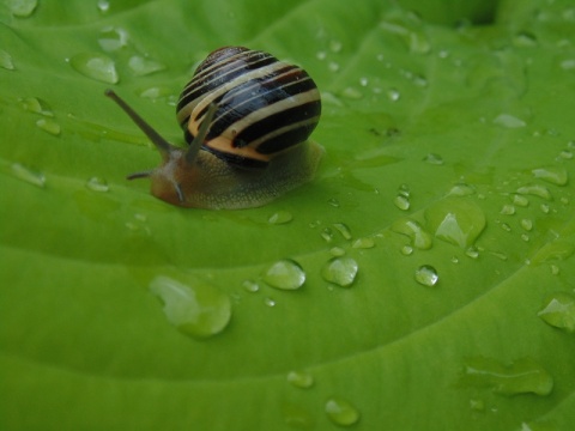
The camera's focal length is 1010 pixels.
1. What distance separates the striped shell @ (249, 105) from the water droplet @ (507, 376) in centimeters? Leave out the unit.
4.9
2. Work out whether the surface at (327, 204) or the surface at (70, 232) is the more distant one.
surface at (327, 204)
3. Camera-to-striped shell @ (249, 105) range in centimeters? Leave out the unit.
13.6
